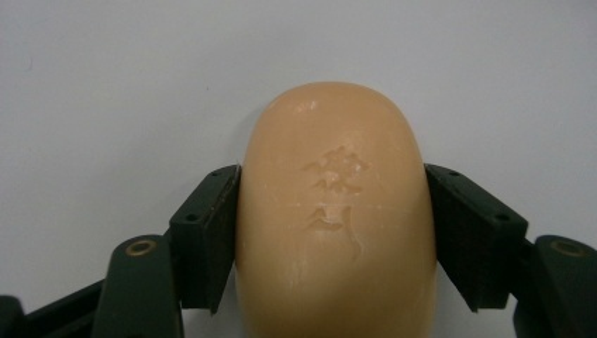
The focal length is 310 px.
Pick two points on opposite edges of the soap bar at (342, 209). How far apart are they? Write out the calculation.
True span ≈ 5.1 cm
Opposite edges: (238, 209), (430, 209)
Apparent span = 430 - 238 = 192 px
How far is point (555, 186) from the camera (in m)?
0.110
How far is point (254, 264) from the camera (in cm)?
7.2
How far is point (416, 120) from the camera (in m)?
0.121
